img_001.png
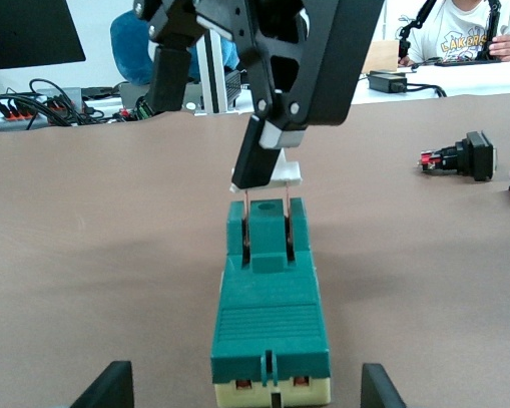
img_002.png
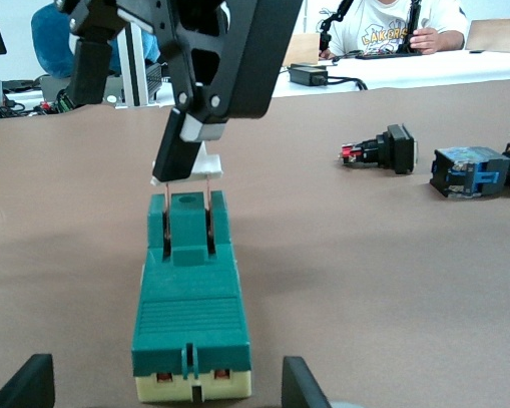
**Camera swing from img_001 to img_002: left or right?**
right

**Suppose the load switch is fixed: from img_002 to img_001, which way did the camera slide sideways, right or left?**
left

